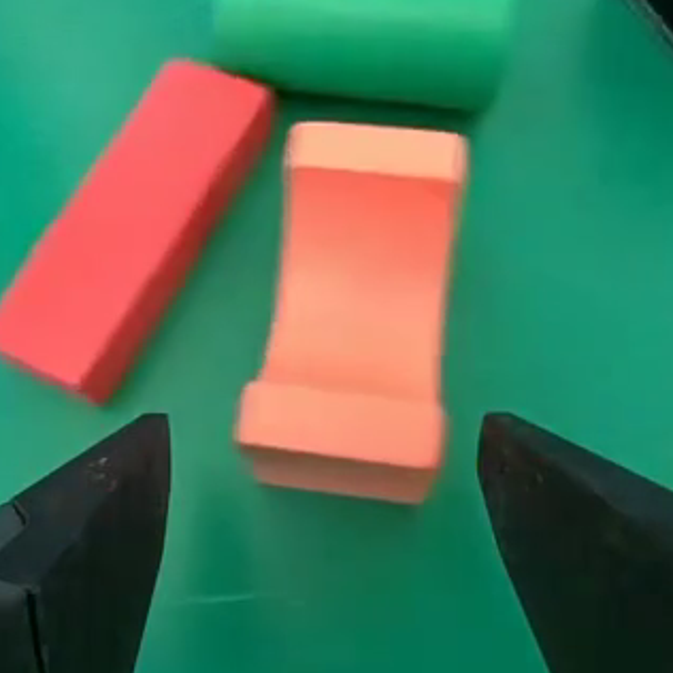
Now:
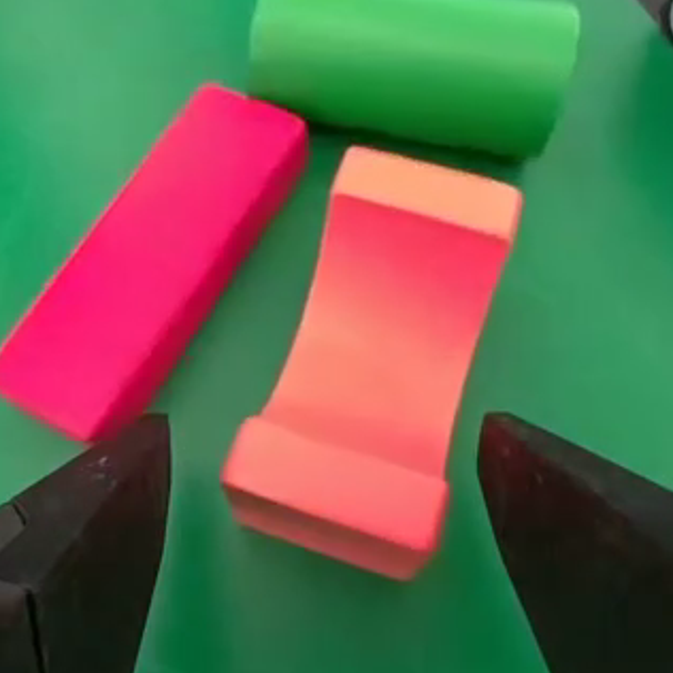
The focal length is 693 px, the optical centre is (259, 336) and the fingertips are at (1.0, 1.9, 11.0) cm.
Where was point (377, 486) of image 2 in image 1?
[376, 421]
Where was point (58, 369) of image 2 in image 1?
[47, 327]
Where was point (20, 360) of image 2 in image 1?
[11, 321]
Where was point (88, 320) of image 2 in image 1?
[72, 282]
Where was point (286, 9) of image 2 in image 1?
out of view
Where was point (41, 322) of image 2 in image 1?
[29, 287]
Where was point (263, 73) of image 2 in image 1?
[227, 46]
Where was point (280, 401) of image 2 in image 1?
[273, 360]
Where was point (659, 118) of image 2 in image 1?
[609, 63]
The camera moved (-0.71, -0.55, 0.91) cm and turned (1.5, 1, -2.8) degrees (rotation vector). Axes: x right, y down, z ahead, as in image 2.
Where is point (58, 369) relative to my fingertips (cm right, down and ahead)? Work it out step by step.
Same point in image 1: (47, 327)
Lens distortion: small
With the camera's turn undone = (47, 327) rotated by (-1.5, -1, 2.8) degrees = (34, 334)
Shift in y = 334 - 369 = -35 px
Pixels from centre = 334 - 336 = -2 px
Depth = (focal length * move down - pixels from centre * move ahead) / shift = (693 * (-0.55) - (-2) * 0.91) / (-35) = (-381.15 - (-1.82)) / (-35) = -379.33 / (-35) = 10.8 cm
Right of the camera = (x - centre x) * depth / focal length = (58 - 259) * 10.8 / 693 = -3.1 cm
Down from the camera = (y - centre y) * depth / focal length = (369 - 336) * 10.8 / 693 = 0.5 cm
From the fingertips = (right, down, depth) - fingertips = (-3.1, 0.5, 10.8) - (1.0, 1.9, 11.0) = (-4.1, -1.4, -0.2) cm
If I closed now, would that point be between the fingertips? maybe
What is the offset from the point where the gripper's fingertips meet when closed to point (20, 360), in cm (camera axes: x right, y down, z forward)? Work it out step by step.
Same point in image 1: (11, 321)
Lens distortion: small
With the camera's turn undone = (11, 321) rotated by (-1.5, -1, 2.8) degrees = (-2, 327)
Shift in y = 327 - 360 = -33 px
Pixels from centre = 327 - 336 = -9 px
Depth = (focal length * move down - pixels from centre * move ahead) / shift = (693 * (-0.55) - (-9) * 0.91) / (-33) = (-381.15 - (-8.19)) / (-33) = -372.96 / (-33) = 11.3 cm
Right of the camera = (x - centre x) * depth / focal length = (20 - 259) * 11.3 / 693 = -3.9 cm
Down from the camera = (y - centre y) * depth / focal length = (360 - 336) * 11.3 / 693 = 0.4 cm
From the fingertips = (right, down, depth) - fingertips = (-3.9, 0.4, 11.3) - (1.0, 1.9, 11.0) = (-4.9, -1.5, 0.3) cm
If I closed now, would that point be between the fingertips? maybe
